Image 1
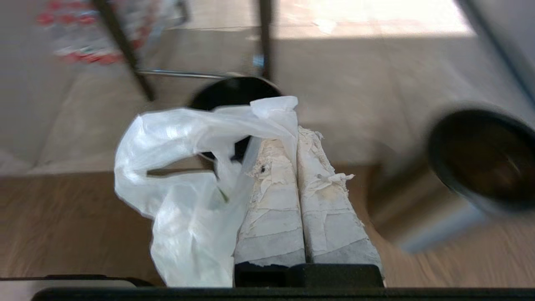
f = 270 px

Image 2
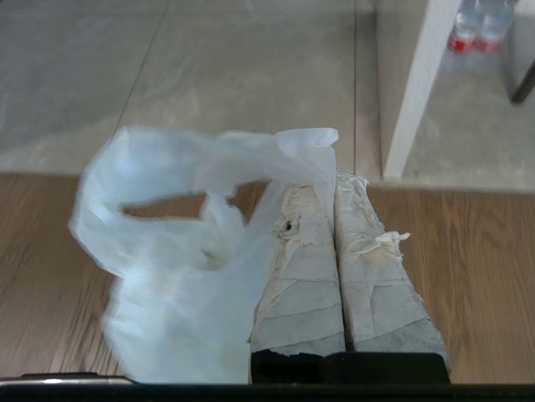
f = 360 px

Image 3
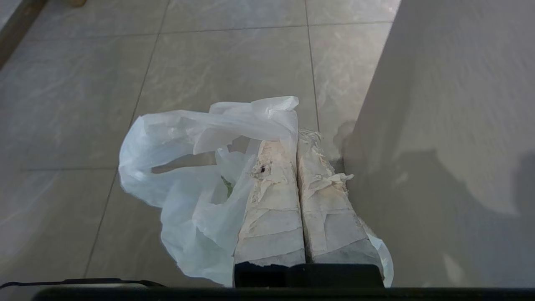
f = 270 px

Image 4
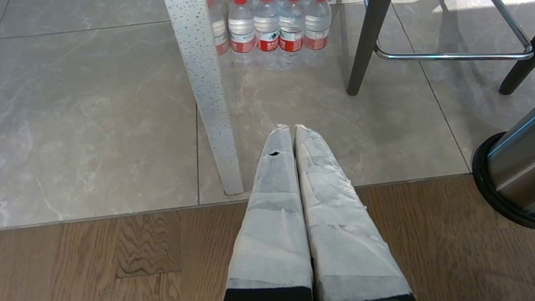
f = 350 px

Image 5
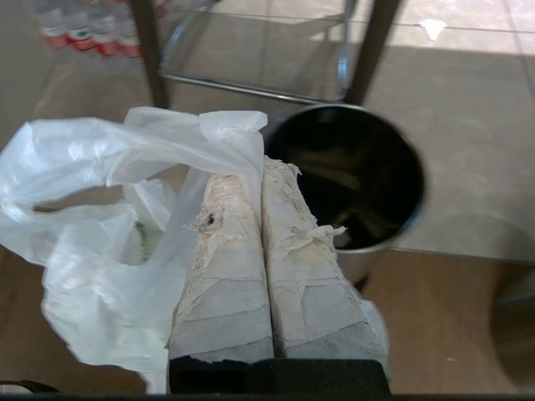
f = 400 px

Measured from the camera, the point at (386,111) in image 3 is 42.2 cm away.
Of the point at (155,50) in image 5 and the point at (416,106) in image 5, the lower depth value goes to the point at (155,50) in image 5.
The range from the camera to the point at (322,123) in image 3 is 83.2 cm.
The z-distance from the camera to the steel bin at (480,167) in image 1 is 51.6 cm.
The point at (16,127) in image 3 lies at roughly 89.3 cm from the camera.
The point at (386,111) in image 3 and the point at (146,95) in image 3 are 80.4 cm apart.
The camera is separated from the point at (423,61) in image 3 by 30.2 cm.
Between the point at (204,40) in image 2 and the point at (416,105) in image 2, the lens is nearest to the point at (416,105) in image 2.
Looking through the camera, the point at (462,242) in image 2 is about 68.9 cm away.
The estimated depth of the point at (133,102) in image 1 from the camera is 88.6 cm.
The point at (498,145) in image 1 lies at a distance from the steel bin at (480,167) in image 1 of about 5.2 cm.
